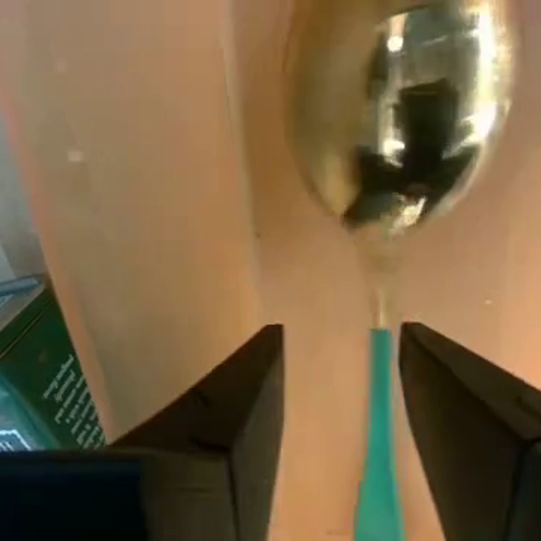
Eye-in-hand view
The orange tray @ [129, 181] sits 3 inches from the gripper's fingertips.
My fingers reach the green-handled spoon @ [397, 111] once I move 0 inches to the right, 2 inches up and 0 inches back.
